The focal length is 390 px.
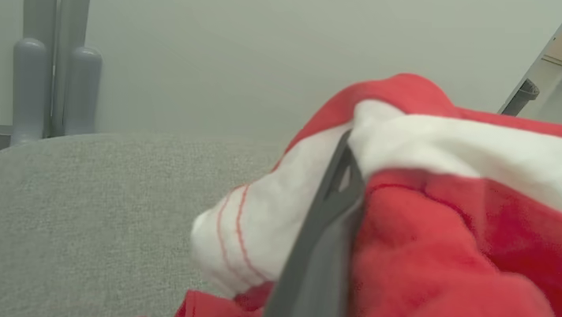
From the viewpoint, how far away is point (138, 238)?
26.5 centimetres

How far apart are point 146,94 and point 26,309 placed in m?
0.502

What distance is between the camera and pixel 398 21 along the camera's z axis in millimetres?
692

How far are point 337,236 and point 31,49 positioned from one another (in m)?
0.637

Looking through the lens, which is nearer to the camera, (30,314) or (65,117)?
(30,314)

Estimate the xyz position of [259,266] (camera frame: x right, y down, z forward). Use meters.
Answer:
(-0.005, 0.029, 0.111)

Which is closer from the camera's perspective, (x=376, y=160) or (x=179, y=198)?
(x=376, y=160)

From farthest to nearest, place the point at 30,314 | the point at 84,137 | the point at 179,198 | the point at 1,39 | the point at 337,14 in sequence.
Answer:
the point at 337,14 → the point at 1,39 → the point at 84,137 → the point at 179,198 → the point at 30,314

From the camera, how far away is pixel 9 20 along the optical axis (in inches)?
21.88

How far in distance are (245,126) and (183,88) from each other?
142mm

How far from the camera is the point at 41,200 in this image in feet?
0.906

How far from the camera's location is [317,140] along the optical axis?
0.120 metres

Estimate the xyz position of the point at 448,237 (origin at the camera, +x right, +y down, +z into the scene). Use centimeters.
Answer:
(3.3, 1.6, 7.3)

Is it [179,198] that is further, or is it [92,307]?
[179,198]

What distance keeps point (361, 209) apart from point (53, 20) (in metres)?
0.618

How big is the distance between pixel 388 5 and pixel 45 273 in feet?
2.085

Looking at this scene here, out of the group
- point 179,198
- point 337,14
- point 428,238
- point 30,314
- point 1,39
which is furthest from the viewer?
point 337,14

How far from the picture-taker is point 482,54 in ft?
2.644

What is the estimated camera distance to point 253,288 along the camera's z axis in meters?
0.114

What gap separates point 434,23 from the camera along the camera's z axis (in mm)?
715

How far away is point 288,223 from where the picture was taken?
11.1 cm

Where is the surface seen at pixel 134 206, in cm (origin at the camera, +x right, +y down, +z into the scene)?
(-9.6, 3.1, 28.3)

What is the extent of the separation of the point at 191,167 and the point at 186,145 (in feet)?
0.107
